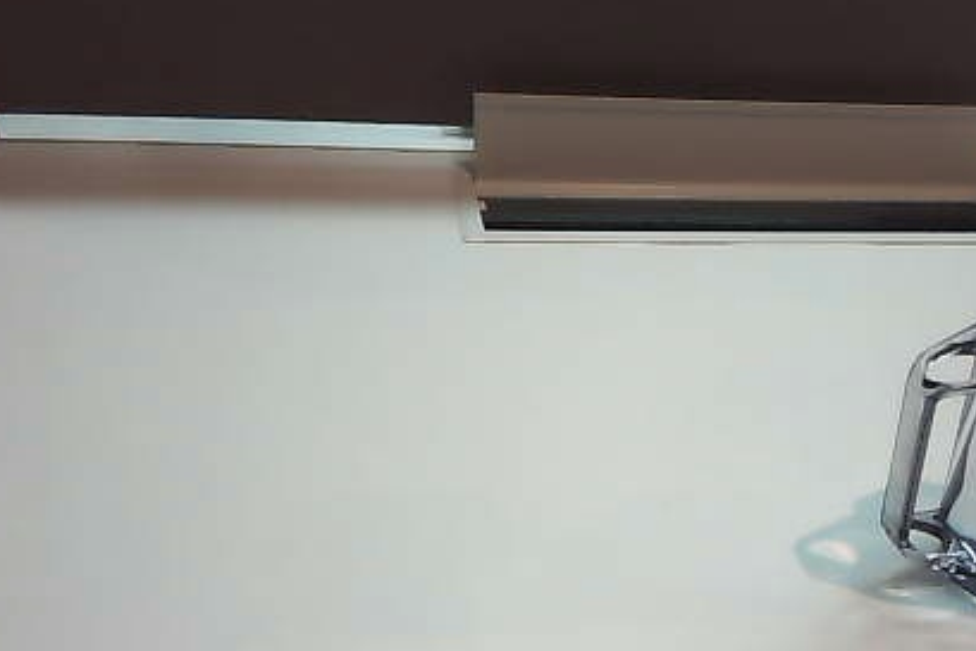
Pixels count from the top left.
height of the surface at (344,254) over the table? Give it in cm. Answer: 0.0
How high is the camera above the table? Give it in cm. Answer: 26.3
